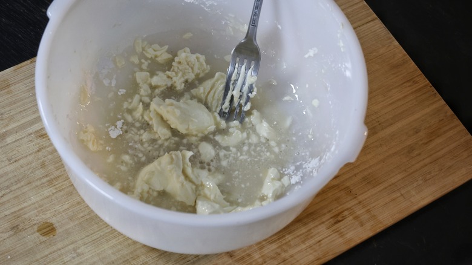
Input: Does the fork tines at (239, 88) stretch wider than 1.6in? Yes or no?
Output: No.
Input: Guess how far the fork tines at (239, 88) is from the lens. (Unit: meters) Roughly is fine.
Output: 0.64m.
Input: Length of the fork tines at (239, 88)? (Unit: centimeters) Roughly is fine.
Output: 5cm.
